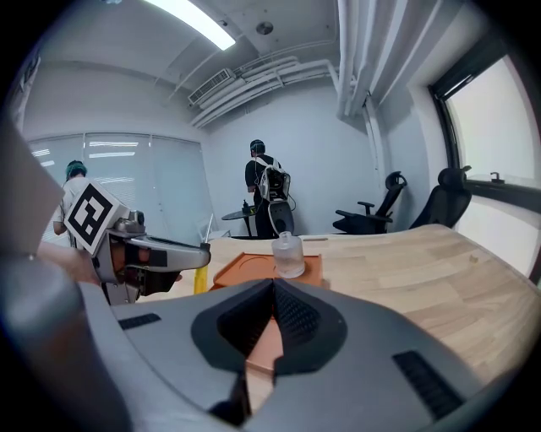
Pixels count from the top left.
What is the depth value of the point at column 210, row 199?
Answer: Roughly 2.64 m.
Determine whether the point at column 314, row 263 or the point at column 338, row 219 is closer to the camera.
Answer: The point at column 314, row 263.
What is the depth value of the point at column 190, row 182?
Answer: Roughly 2.20 m.
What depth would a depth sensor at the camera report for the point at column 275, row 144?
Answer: Roughly 2.02 m.
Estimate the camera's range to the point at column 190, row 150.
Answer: Roughly 2.16 m.
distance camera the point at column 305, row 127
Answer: Roughly 1.79 m.
